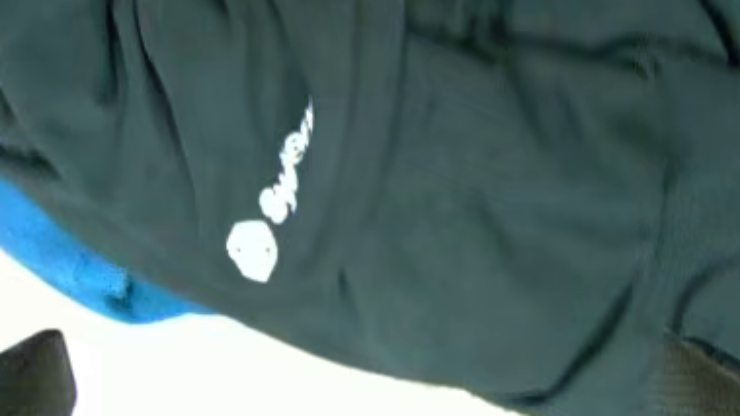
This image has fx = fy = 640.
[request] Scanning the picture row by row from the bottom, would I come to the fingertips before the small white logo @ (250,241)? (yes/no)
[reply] Yes.
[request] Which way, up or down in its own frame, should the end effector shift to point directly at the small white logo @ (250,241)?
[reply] Down.
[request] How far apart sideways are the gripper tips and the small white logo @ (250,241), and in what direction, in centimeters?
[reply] Left 4.2 centimeters.
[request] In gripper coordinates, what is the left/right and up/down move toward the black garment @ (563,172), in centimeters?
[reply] Right 5.8 centimeters, then down 2.3 centimeters.
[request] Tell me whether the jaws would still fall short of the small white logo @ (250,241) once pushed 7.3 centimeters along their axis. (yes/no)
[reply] Yes.
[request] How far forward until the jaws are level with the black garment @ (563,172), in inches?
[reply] 4.1 inches.
